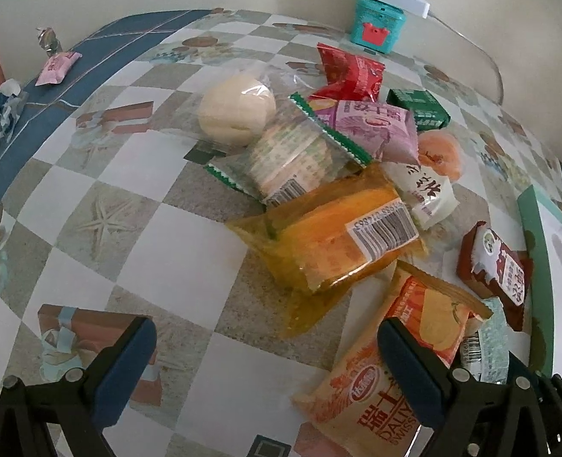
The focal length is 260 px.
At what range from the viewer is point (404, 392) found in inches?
2.98

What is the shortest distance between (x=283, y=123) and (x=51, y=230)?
0.183 m

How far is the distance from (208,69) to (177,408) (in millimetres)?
309

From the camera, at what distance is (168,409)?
4.04 inches

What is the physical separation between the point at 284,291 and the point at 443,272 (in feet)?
0.384

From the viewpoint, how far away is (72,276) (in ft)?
0.419

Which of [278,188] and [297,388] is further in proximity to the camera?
[278,188]

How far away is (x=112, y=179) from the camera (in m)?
0.166

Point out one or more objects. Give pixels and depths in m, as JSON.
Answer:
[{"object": "orange cake", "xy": [334, 240], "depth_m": 0.117}, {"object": "round bun", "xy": [236, 107], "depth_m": 0.160}]

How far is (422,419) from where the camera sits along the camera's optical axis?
0.061m

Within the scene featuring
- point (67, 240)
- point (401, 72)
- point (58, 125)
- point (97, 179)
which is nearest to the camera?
point (67, 240)

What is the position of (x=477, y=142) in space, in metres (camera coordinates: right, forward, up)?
(0.257, 0.257, 0.115)

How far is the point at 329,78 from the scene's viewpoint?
9.45 inches

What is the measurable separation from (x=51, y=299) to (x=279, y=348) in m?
0.151

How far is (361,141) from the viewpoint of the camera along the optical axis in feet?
0.533

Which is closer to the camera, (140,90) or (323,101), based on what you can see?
(323,101)

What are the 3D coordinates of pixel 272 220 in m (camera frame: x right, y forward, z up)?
(-0.004, 0.122, 0.004)

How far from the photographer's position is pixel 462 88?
34.4 centimetres
